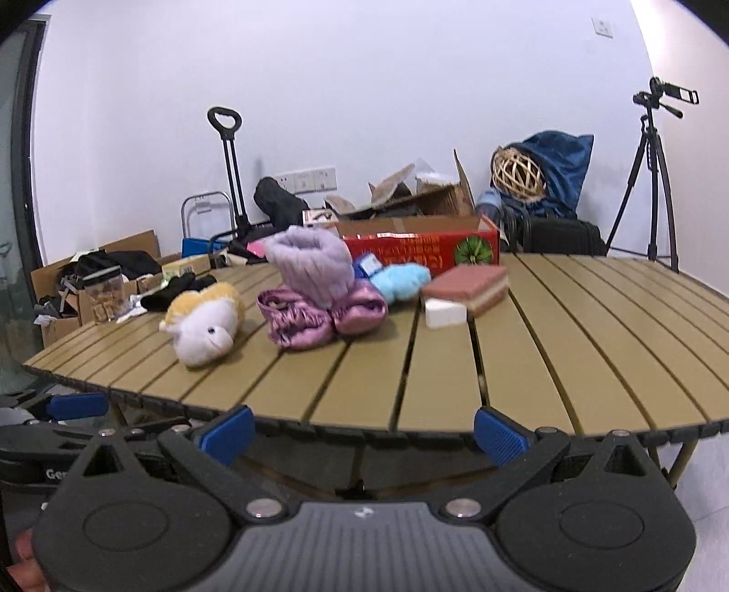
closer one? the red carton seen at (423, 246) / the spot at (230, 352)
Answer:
the spot at (230, 352)
